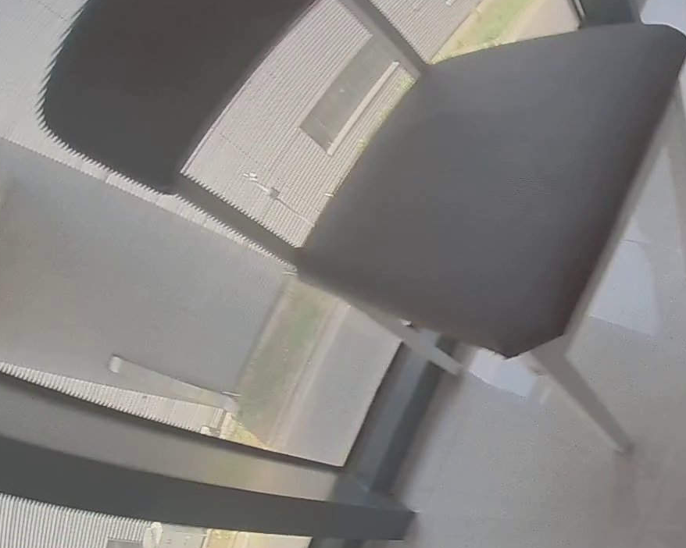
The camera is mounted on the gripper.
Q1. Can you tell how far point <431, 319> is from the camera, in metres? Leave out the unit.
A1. 0.302

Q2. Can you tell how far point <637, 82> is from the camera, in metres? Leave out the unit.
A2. 0.272

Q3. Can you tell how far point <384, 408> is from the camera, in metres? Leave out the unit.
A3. 0.775

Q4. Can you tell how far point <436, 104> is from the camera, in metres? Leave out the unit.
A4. 0.459

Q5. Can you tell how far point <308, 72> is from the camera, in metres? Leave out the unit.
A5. 0.571

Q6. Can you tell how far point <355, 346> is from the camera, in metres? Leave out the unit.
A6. 0.777

